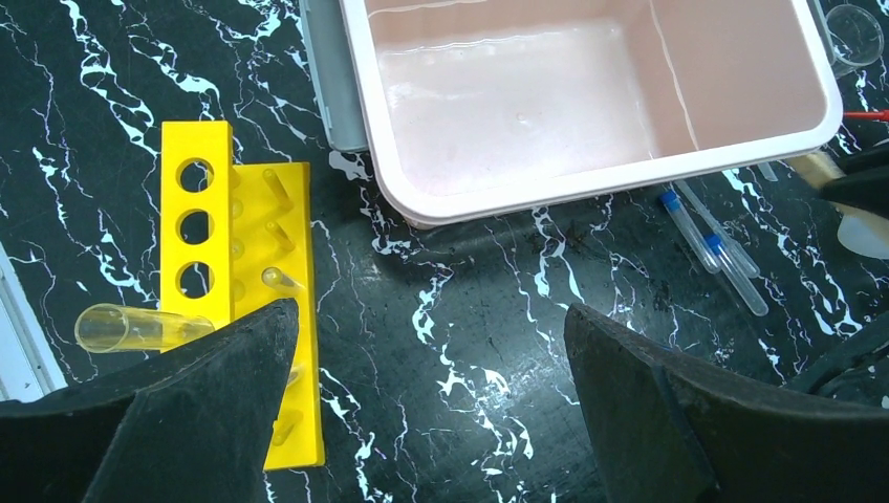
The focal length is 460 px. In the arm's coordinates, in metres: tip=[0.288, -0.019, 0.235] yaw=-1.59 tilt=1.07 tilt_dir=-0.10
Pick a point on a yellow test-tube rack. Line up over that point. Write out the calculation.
Yellow test-tube rack: at (262, 210)
Going straight down, the gripper lands at: (392, 327)
Gap right in the picture: about -0.102 m
Gap up in the picture: about 0.088 m
Picture right, in the arm's axes = (cos(yaw), sin(yaw)) = (cos(-1.59), sin(-1.59)) = (-0.019, -1.000)
Picture up, in the arm's axes = (-sin(yaw), cos(yaw)) = (1.000, -0.019)
Move = gap right * picture right + gap up * picture up = -0.102 * (-0.019, -1.000) + 0.088 * (1.000, -0.019) = (0.090, 0.100) m
Target = tip + move = (0.288, -0.019) + (0.090, 0.100) = (0.378, 0.081) m
Length of the move = sqrt(0.090^2 + 0.100^2) = 0.135 m
Lined up to begin with (within 0.02 m)? 0.135 >= 0.02, so no
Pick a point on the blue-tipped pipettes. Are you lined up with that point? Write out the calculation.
Blue-tipped pipettes: at (718, 252)
Going straight down, the gripper lands at: (392, 327)
Gap right in the picture: about 0.290 m
Gap up in the picture: about 0.068 m
Picture right, in the arm's axes = (cos(yaw), sin(yaw)) = (cos(-1.59), sin(-1.59)) = (-0.019, -1.000)
Picture up, in the arm's axes = (-sin(yaw), cos(yaw)) = (1.000, -0.019)
Move = gap right * picture right + gap up * picture up = 0.290 * (-0.019, -1.000) + 0.068 * (1.000, -0.019) = (0.062, -0.291) m
Target = tip + move = (0.288, -0.019) + (0.062, -0.291) = (0.350, -0.310) m
Length of the move = sqrt(0.062^2 + (-0.291)^2) = 0.298 m
Lined up (within 0.02 m)? 0.298 >= 0.02, so no
